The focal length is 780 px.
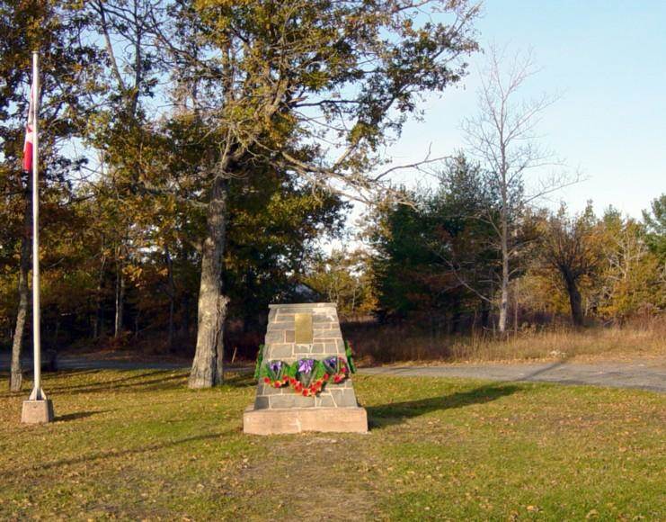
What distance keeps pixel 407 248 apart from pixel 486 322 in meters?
6.60

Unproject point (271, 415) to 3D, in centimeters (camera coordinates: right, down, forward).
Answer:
(-83, 210, 1060)

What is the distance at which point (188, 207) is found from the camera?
2291 cm

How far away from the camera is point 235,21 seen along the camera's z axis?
1741cm

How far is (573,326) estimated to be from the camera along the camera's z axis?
3444 centimetres

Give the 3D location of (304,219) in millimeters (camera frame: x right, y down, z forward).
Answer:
(-1288, -1871, 34812)

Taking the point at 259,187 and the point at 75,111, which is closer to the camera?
the point at 75,111

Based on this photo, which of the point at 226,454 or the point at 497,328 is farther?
the point at 497,328

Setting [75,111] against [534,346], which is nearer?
[75,111]

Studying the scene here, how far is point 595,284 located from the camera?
1704 inches

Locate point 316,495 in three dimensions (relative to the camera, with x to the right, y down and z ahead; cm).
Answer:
(-15, 218, 723)

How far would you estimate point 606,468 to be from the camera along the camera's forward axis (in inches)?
324

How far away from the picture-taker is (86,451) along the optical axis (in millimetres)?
9914

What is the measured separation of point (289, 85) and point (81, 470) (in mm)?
11794

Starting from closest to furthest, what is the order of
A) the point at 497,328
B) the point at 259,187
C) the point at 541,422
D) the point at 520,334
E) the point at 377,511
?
1. the point at 377,511
2. the point at 541,422
3. the point at 259,187
4. the point at 520,334
5. the point at 497,328

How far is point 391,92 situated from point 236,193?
10764 mm

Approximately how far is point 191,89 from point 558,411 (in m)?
12.1

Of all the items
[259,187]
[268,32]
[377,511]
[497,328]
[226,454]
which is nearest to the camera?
[377,511]

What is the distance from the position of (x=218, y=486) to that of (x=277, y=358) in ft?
11.0

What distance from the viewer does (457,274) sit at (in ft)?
125

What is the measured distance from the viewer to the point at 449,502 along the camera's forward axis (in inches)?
271

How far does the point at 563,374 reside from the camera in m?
21.0

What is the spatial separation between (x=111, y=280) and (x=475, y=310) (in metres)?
20.9
